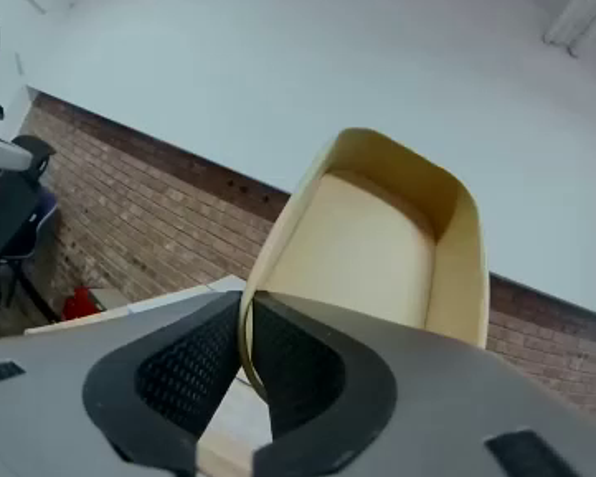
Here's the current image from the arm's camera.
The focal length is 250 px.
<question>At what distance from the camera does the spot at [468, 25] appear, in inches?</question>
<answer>about 36.8 inches</answer>
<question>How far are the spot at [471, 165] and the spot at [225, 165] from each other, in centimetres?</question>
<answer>about 107.1 centimetres</answer>
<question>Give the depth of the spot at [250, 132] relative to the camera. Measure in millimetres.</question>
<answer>about 1011 millimetres</answer>
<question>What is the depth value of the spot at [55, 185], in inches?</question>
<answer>about 49.1 inches</answer>
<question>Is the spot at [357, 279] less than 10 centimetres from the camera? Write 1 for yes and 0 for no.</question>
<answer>0</answer>
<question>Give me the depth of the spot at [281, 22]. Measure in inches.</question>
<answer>about 39.3 inches</answer>
